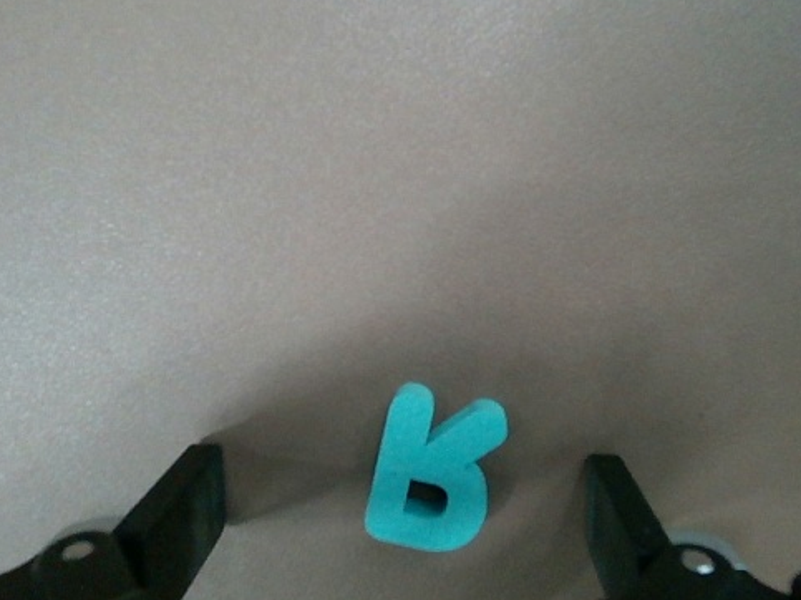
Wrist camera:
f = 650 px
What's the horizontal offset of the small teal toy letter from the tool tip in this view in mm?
right 7mm
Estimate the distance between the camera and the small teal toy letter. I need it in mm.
137mm
